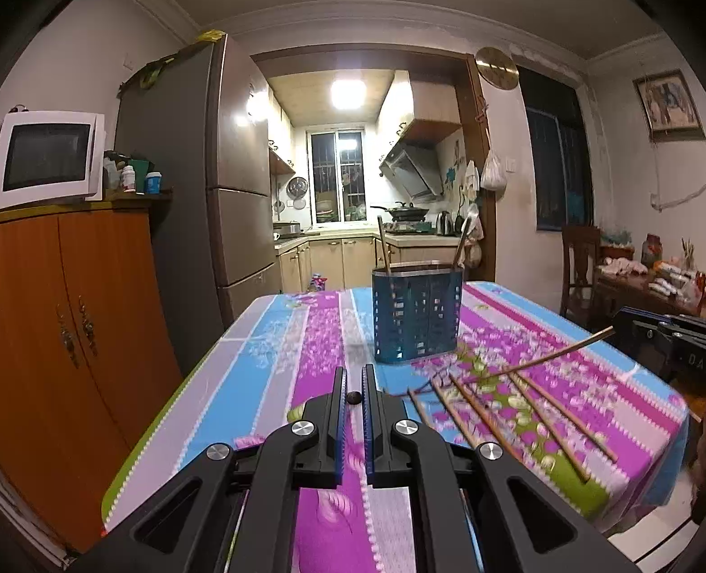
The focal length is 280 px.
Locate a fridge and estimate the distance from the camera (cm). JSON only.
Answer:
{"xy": [218, 174], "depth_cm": 82.3}

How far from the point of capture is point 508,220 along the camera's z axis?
153.9 centimetres

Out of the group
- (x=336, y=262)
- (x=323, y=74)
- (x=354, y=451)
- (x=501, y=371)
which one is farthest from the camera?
(x=336, y=262)

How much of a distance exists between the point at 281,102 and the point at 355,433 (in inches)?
125.32

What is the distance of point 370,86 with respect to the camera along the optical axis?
225.1 centimetres

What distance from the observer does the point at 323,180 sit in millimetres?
3662

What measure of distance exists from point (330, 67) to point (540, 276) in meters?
2.073

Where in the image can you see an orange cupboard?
(82, 336)

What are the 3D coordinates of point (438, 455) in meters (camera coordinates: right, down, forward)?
(0.022, 0.043, 0.058)

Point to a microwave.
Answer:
[46, 155]

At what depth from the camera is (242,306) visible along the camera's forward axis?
100.4 cm

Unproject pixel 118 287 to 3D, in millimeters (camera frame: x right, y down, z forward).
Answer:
(-702, -10, 608)

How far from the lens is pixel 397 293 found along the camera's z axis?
0.386 m

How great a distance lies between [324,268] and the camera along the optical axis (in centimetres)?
335.6

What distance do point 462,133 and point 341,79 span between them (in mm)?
1292

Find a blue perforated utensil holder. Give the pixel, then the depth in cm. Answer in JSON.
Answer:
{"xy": [415, 317], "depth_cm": 39.9}

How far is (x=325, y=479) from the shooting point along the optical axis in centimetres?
5.8

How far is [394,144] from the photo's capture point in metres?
2.330

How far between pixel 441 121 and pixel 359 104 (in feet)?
4.889

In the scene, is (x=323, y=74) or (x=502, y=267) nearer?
(x=502, y=267)

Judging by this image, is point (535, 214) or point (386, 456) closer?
point (386, 456)

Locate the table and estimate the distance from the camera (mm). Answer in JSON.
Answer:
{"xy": [273, 353], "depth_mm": 468}

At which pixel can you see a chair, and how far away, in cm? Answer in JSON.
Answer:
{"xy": [577, 269], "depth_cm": 158.3}
